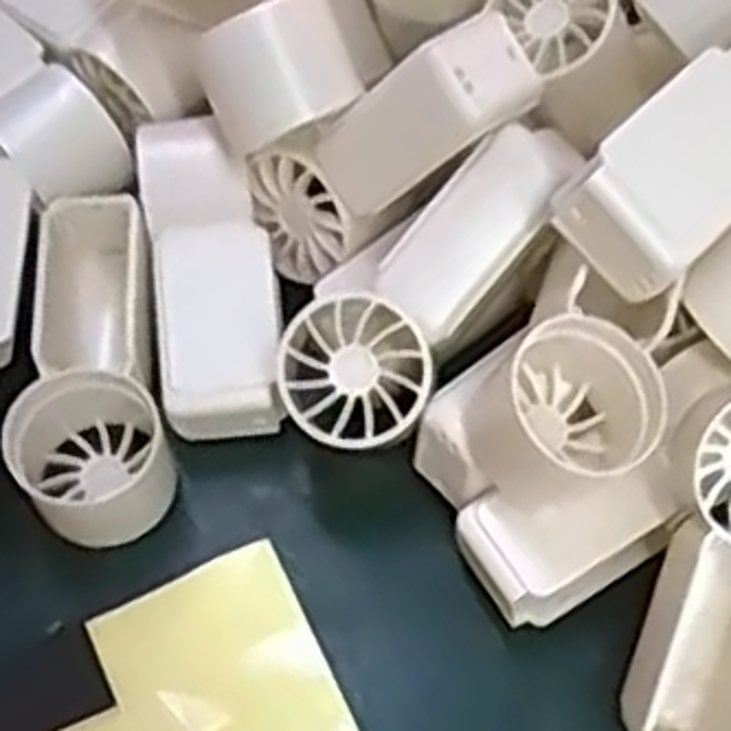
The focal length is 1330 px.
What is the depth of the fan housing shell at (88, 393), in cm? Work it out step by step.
Opposite edges: (54, 203), (100, 549)
Physical size ≈ 9.7 cm
Size in the image = sqrt((100 - 54)^2 + (549 - 203)^2) = 349 px
Distance = focal length * physical size / size in the image = 1330 * 9.7 / 349 = 37.0 cm
